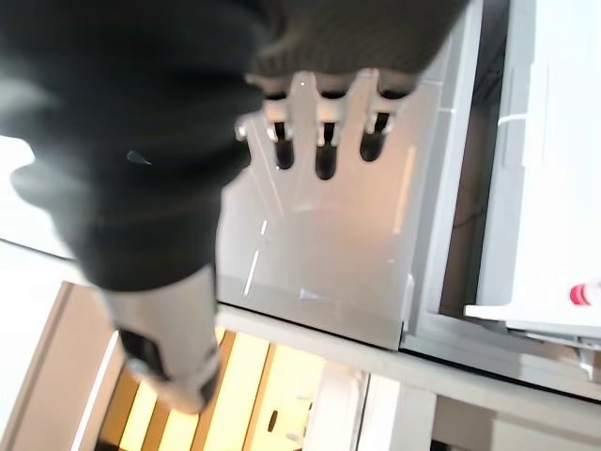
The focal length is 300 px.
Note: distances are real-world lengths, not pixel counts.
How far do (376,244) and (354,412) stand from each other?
0.36 metres

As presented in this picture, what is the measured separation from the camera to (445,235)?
0.48 metres

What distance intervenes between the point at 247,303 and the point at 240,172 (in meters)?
0.40

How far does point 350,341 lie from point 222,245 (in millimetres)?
246

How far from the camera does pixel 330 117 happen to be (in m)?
0.15

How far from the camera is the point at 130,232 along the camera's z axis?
6.1cm

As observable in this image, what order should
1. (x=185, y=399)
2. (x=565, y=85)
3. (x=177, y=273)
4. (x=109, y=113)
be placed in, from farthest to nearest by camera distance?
(x=565, y=85) > (x=185, y=399) > (x=177, y=273) > (x=109, y=113)

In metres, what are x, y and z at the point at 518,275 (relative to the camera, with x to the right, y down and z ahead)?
(0.308, 0.050, 0.396)

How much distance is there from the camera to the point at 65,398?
75.8 centimetres

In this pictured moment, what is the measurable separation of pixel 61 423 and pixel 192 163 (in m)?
1.01

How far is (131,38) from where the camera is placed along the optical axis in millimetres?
44

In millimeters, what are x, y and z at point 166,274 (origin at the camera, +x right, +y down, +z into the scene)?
(-29, 9, 70)

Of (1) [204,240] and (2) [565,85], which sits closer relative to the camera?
(1) [204,240]

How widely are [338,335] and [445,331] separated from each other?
0.16m

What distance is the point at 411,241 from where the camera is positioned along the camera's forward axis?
44.4 centimetres

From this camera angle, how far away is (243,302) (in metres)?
0.45

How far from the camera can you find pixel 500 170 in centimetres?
45.5

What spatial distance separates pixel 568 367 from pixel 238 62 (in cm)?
53.7

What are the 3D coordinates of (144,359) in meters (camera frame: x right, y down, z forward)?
(-0.039, 0.033, 0.081)

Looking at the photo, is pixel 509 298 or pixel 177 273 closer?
pixel 177 273

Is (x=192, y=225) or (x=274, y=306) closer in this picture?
(x=192, y=225)

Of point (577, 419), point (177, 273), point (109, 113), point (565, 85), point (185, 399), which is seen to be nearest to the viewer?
point (109, 113)

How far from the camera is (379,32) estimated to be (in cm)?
6.8
